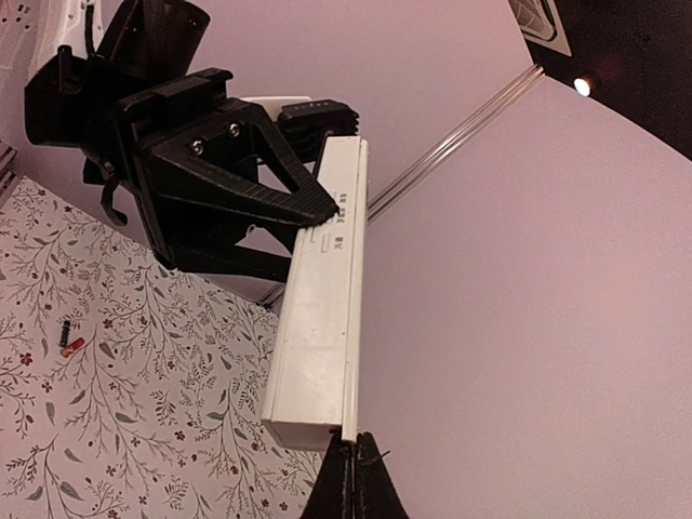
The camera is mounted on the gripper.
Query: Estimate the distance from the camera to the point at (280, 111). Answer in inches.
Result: 8.3 inches
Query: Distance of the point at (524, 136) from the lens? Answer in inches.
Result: 29.0 inches
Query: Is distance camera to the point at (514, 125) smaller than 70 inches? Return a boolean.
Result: True
